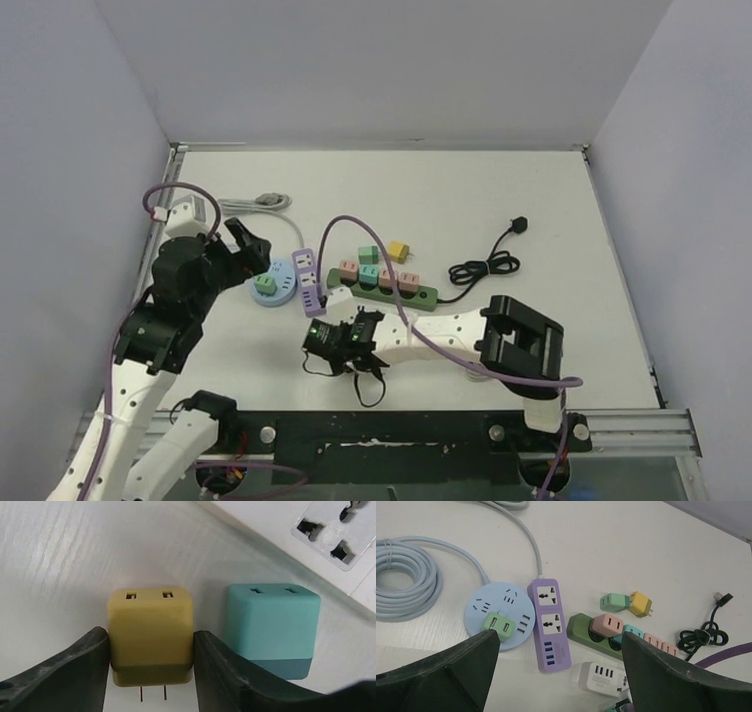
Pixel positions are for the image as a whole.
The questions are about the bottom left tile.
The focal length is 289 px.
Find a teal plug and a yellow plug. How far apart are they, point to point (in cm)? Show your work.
Teal plug: at (273, 629), depth ≈ 13.7 cm
Yellow plug: at (149, 634), depth ≈ 13.2 cm
Difference in the image plane ≈ 5.9 cm
Depth difference = 13.7 - 13.2 = 0.5 cm
Distance = sqrt(difference in the image plane^2 + depth difference^2) = sqrt(5.9^2 + 0.5^2) = 5.9 cm
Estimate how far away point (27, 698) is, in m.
0.06
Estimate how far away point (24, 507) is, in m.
0.14
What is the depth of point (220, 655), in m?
0.10
